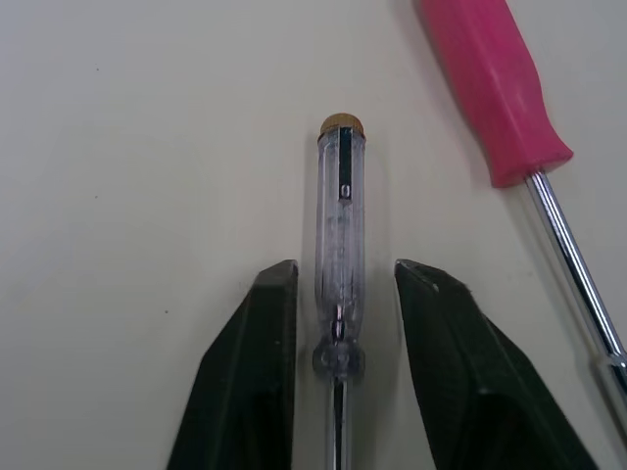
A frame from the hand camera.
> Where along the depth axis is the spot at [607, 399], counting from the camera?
10.2 centimeters.
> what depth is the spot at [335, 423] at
8.8 centimeters.
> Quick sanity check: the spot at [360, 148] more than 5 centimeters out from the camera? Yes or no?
Yes.
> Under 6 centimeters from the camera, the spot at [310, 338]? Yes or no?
No.
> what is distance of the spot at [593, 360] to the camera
10.7 centimeters.
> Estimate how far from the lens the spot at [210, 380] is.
6.2 centimeters.
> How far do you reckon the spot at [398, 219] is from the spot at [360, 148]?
2.7 centimeters.
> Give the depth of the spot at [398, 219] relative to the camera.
11.8 centimeters.
